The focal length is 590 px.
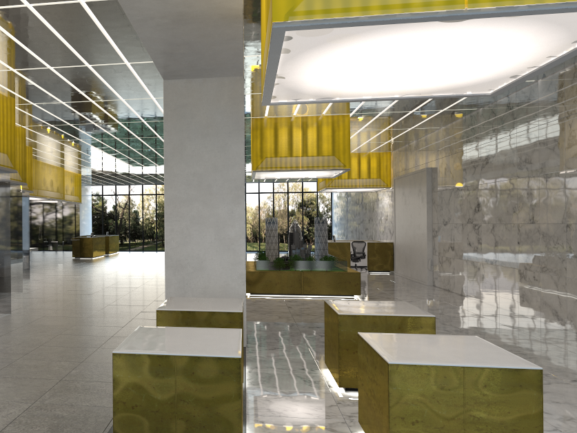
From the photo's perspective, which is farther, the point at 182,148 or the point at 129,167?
the point at 129,167

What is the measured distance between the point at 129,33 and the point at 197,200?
11.4 feet

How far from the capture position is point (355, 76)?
7.30 meters

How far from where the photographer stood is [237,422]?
5.76 metres

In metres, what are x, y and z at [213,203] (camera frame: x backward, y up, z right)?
(-11.80, 0.26, -1.48)

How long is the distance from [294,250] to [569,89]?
10.2 metres

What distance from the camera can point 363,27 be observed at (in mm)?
5501

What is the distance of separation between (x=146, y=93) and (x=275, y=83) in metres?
8.67

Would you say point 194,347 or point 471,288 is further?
point 471,288

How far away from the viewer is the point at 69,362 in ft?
31.9

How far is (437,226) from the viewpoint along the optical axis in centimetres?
2434

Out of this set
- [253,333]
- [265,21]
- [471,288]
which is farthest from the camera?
[471,288]

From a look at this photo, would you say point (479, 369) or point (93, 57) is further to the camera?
point (93, 57)

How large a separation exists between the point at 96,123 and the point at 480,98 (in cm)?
1156

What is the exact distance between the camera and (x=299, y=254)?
22346mm

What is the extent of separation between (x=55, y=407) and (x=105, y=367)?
88.0 inches

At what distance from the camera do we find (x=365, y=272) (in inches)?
1211

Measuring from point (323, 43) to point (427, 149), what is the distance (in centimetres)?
2029

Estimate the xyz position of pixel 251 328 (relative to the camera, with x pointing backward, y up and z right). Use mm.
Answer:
(-13888, -2601, -871)

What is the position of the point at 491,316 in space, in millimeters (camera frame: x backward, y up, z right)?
(-17071, -2597, 5027)

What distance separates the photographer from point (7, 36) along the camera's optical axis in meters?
9.86

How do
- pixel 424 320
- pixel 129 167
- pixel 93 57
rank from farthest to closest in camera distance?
pixel 129 167
pixel 93 57
pixel 424 320

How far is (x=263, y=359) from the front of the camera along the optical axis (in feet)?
35.4
